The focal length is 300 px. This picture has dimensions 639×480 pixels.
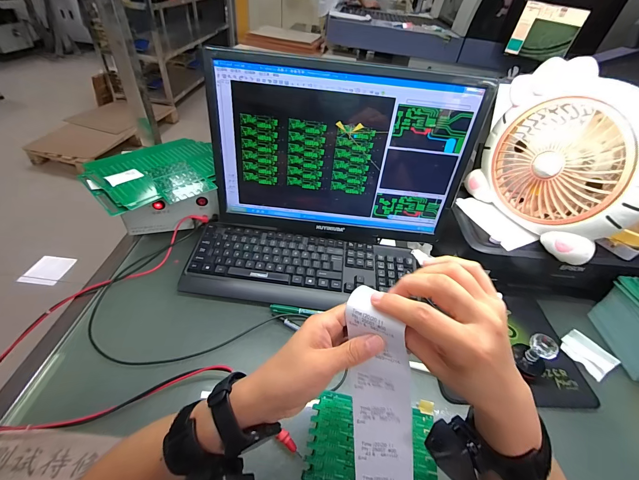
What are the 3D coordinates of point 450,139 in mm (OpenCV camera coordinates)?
(217, -168, 491)

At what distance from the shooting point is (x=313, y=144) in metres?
0.50

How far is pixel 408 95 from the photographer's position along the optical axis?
1.497 ft

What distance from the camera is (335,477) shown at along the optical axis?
30.4 cm

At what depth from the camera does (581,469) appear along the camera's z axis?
404 mm

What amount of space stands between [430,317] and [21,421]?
0.51 meters

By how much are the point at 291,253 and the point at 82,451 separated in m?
0.39

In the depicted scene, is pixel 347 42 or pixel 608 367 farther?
pixel 347 42

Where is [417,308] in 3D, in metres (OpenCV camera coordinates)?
(0.071, 0.050, 0.214)

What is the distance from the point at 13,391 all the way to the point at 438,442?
1.735 feet

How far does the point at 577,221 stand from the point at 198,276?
2.080ft

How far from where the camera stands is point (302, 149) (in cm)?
50.9

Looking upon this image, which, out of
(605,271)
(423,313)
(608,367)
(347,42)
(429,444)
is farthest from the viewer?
(347,42)

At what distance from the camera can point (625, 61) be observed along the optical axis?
1694mm

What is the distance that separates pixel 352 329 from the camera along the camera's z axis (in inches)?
10.44

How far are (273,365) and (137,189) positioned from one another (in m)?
0.44

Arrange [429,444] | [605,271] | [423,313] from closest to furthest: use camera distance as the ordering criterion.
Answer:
[423,313] < [429,444] < [605,271]

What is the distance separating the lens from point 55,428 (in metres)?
0.36

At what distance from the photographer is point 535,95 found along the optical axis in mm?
487

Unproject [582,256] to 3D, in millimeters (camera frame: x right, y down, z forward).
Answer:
(424, 27, 476)

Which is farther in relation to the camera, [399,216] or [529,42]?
[529,42]

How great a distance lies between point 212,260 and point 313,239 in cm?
20.0
